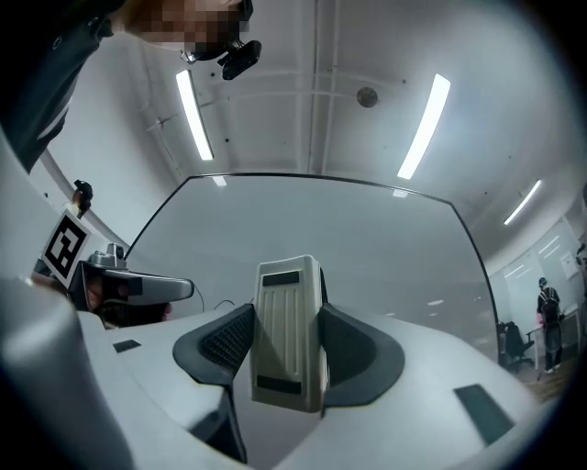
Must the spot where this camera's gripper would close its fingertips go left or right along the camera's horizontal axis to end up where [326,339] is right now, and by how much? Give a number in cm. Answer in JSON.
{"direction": "right", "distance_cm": 3.1}

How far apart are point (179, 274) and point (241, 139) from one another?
2.50 meters

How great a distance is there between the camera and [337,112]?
1.56 m

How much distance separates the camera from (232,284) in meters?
0.28

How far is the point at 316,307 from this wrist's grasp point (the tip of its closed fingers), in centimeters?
3.2

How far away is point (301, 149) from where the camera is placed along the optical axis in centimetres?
193.9

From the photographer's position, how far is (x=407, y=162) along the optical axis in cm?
120.0

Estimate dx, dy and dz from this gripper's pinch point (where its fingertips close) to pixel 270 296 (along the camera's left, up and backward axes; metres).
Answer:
(0.009, 0.009, 0.013)

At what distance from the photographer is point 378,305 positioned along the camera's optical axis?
0.23m

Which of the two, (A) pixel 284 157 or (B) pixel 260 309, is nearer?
(B) pixel 260 309

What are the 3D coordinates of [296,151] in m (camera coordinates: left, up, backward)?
(-0.079, 1.353, -2.047)

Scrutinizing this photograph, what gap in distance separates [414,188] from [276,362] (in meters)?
3.40

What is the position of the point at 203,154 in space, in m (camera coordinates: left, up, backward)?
(1.269, 1.143, -1.624)

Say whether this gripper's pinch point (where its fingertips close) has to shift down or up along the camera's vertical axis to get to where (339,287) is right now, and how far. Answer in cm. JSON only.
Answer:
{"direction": "down", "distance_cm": 5.6}

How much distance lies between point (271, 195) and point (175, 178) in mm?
3386

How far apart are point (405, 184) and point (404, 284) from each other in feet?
9.77

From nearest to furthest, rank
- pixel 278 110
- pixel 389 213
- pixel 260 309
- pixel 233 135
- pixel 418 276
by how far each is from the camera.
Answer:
pixel 260 309 → pixel 418 276 → pixel 389 213 → pixel 278 110 → pixel 233 135

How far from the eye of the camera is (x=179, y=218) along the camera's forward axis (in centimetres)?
41.4

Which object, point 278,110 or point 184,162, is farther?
point 184,162

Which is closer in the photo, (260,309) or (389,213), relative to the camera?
(260,309)

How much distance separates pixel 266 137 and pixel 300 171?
0.80m

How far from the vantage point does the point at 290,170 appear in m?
2.43

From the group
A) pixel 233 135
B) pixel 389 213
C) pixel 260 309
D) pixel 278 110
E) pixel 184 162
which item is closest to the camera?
pixel 260 309

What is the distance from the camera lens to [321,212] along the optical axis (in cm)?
38.8

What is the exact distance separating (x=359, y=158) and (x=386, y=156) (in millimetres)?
472

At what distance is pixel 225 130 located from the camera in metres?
1.88

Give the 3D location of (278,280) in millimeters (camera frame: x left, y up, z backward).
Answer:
(10, -33, -96)
